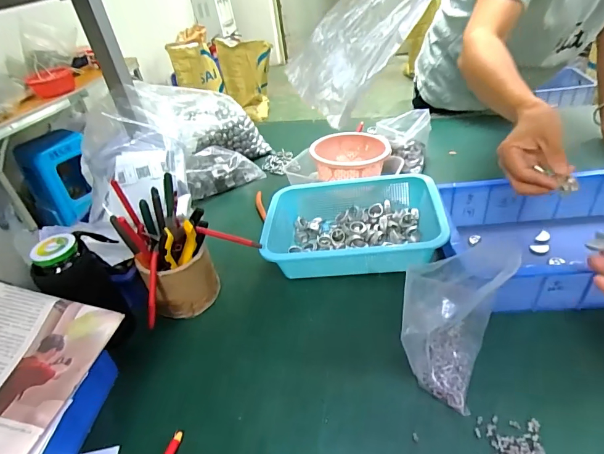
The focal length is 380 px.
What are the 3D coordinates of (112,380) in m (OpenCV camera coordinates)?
(-0.241, 0.195, 0.483)

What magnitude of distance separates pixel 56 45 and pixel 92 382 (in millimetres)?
1849

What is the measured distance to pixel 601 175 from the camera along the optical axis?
1.921ft

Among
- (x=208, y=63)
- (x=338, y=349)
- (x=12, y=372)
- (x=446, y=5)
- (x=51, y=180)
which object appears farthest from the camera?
(x=208, y=63)

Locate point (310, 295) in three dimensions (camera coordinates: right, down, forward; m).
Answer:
(0.014, 0.108, 0.603)

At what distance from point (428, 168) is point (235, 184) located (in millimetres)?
419

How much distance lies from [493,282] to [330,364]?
0.732ft

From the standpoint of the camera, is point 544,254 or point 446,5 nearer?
point 544,254

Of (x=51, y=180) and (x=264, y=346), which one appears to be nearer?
(x=264, y=346)

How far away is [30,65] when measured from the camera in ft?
5.38

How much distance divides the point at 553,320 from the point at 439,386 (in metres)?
0.17

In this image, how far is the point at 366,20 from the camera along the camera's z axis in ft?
0.72

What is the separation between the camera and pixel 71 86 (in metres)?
1.73

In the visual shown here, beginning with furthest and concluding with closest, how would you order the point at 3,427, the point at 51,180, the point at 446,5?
the point at 51,180 > the point at 446,5 > the point at 3,427

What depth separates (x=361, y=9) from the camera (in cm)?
21.8

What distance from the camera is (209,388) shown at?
18.55 inches

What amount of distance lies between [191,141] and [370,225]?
0.42 meters

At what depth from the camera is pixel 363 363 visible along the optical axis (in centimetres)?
48.9

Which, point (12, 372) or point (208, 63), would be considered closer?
point (12, 372)

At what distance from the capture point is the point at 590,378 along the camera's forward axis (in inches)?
16.12

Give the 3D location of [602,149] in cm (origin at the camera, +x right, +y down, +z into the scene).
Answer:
(61.5, -15.8, 77.9)

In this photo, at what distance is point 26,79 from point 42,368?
1.65 meters

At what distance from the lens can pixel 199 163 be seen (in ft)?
2.64
